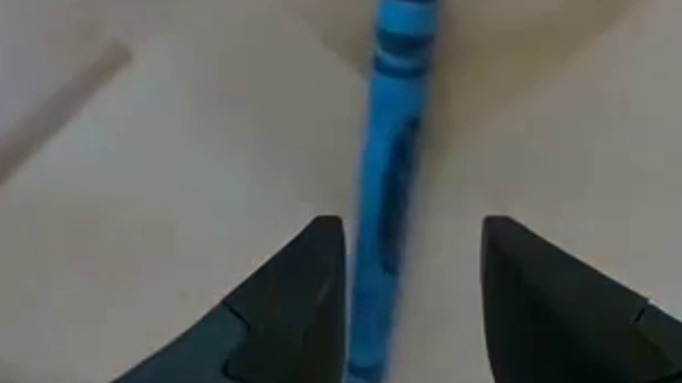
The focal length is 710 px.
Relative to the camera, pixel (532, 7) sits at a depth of 101 mm.
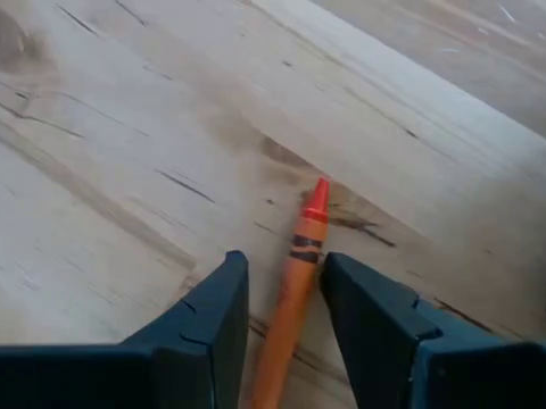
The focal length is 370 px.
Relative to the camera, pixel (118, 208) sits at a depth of 113 mm.
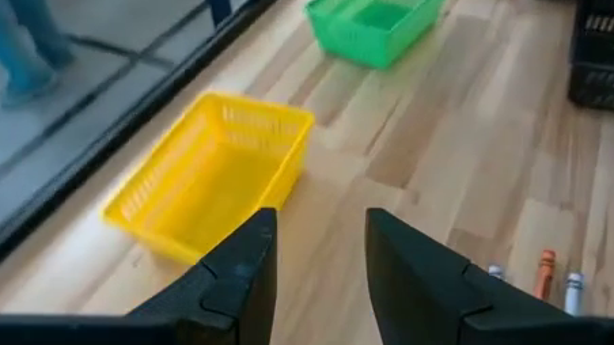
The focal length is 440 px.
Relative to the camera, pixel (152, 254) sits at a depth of 355 mm.
